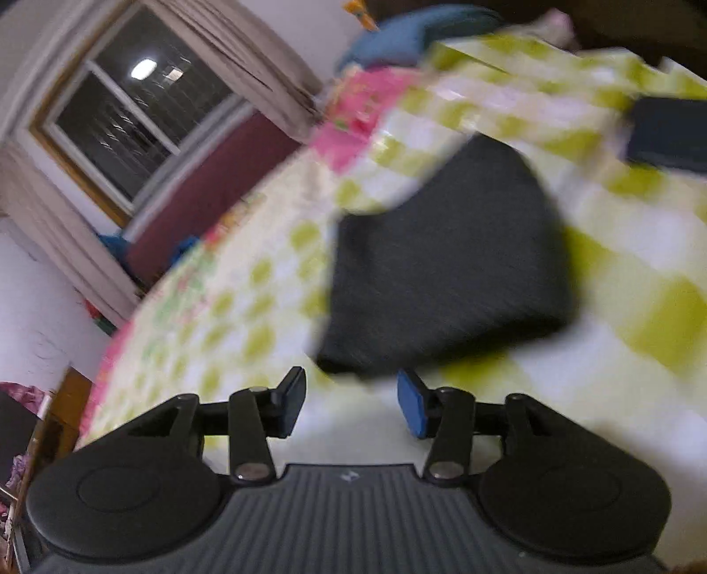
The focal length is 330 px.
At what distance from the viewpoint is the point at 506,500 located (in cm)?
4.3

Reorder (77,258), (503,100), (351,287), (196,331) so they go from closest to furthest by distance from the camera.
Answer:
(351,287), (503,100), (196,331), (77,258)

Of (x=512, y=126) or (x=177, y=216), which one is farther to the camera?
(x=177, y=216)

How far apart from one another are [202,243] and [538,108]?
1.121 meters

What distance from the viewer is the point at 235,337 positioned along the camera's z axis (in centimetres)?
44.8

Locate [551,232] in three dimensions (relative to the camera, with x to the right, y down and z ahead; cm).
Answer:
(13.4, -3.6, 18.1)

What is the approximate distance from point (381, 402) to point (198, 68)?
2.453 meters

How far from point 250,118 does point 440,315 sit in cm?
201.6

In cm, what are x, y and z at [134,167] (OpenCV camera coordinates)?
(-159.1, -90.1, 195.7)

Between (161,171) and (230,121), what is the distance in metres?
0.654

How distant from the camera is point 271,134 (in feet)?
5.987

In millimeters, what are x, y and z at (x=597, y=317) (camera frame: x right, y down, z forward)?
(147, 18, 149)

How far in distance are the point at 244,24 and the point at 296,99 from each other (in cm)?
67.2

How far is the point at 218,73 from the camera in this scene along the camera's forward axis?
160.6 cm

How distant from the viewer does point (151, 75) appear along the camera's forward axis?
1.646 meters

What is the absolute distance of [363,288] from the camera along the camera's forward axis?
26.6cm

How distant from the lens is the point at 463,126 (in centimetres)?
38.2

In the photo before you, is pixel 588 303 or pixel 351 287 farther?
pixel 351 287

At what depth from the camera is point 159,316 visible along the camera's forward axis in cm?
88.1

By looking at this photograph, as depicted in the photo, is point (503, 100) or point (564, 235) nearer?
point (564, 235)

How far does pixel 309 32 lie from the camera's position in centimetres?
165.6

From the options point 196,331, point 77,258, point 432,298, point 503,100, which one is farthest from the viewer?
point 77,258

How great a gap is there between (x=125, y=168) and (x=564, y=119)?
264.0cm
